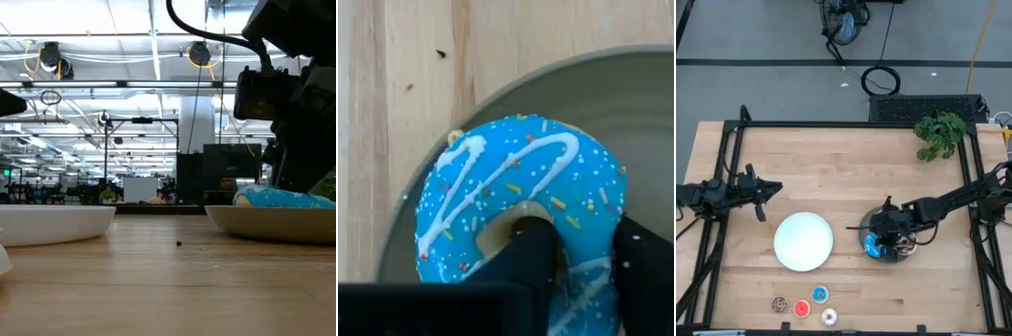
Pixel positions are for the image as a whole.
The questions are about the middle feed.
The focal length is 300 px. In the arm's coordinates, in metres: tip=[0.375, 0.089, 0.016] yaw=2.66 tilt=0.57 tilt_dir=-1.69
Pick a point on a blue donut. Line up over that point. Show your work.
Blue donut: at (518, 197)
Where the gripper would land: (578, 220)
Offset right in the image ≈ -0.013 m
Offset up in the image ≈ 0.008 m
Image right, in the arm's axes = (cos(yaw), sin(yaw)) = (cos(2.66), sin(2.66)) = (-0.886, 0.463)
Image up, in the arm's axes = (-sin(yaw), cos(yaw)) = (-0.463, -0.886)
Move = offset right × image right + offset up × image up = -0.013 × (-0.886, 0.463) + 0.008 × (-0.463, -0.886) = (0.008, -0.013) m
New position = tip + move = (0.375, 0.089) + (0.008, -0.013) = (0.383, 0.076) m
Distance to move = √(0.008² + (-0.013)²) = 0.015 m
Lined up to begin with (within 0.02 m)? 0.015 < 0.02, so yes
